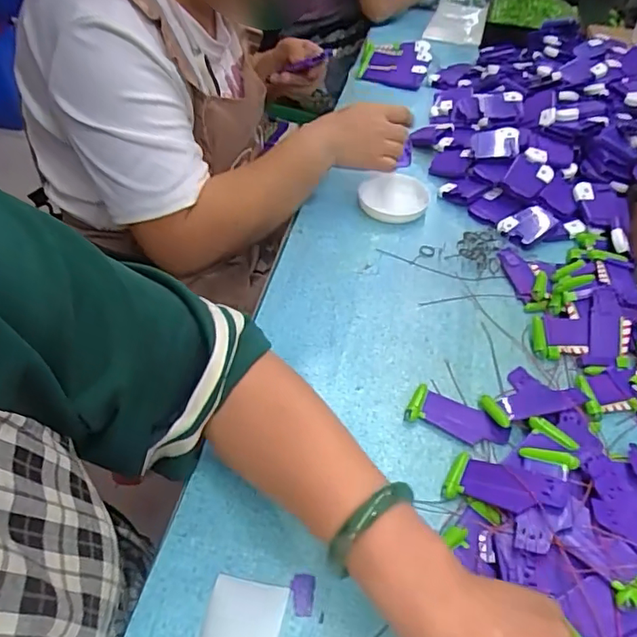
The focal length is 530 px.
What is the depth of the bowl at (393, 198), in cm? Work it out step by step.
Edges: (357, 198), (429, 198)
Physical size ~ 9.5 cm
Apparent size = 429 - 357 = 72 px
Distance from the camera = focal length * physical size / apparent size = 530 * 9.5 / 72 = 69.9 cm
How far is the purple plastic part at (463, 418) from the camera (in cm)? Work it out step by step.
Edges: (410, 399), (506, 443)
Physical size ~ 9.5 cm
Apparent size = sqrt((506 - 410)**2 + (443 - 399)**2) = 106 px
Distance from the camera = focal length * physical size / apparent size = 530 * 9.5 / 106 = 47.5 cm
